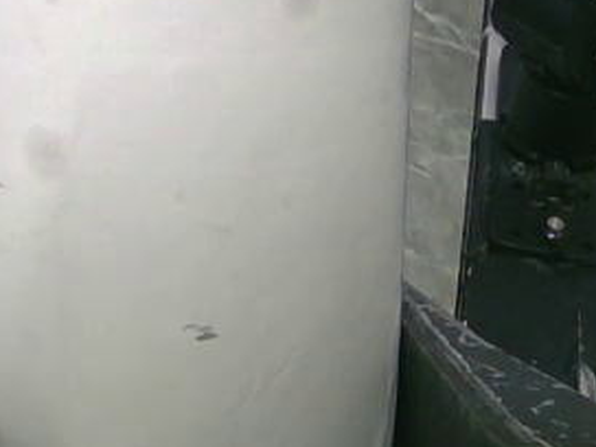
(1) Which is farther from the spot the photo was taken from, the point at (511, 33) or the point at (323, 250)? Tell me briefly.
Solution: The more distant is the point at (511, 33).
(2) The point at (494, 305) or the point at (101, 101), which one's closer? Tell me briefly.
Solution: The point at (101, 101), I think.
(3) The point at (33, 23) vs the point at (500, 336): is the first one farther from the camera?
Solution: No
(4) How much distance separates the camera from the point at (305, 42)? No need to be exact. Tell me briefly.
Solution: The camera is 9 centimeters from the point at (305, 42).
